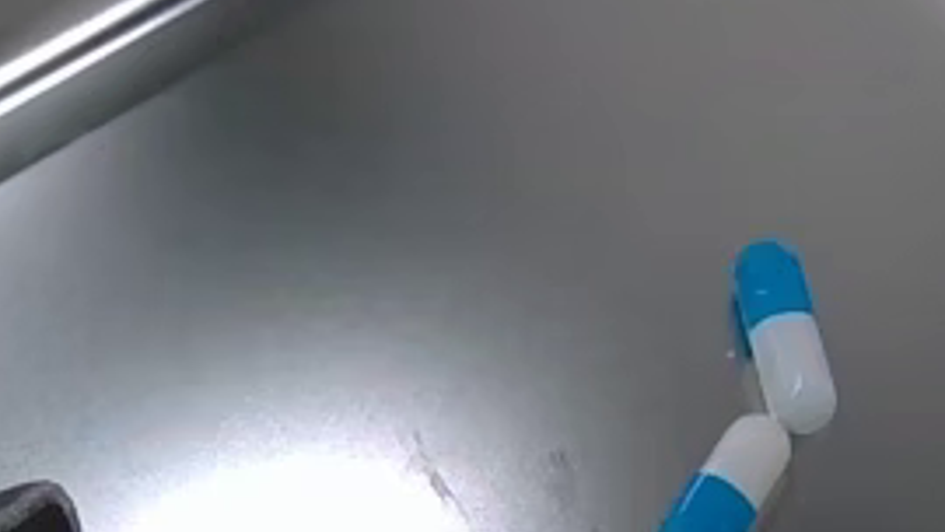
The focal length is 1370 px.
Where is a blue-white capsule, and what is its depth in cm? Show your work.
Pixel: (771, 281)
Edge pixels: (757, 243), (808, 432)
Apparent size = sqrt((808 - 757)^2 + (432 - 243)^2) = 196 px
Real size: about 2.3 cm
Distance from the camera = focal length * real size / apparent size = 1370 * 2.3 / 196 = 16.1 cm
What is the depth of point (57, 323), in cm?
17.2
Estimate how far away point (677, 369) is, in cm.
16.0
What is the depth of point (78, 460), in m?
0.162
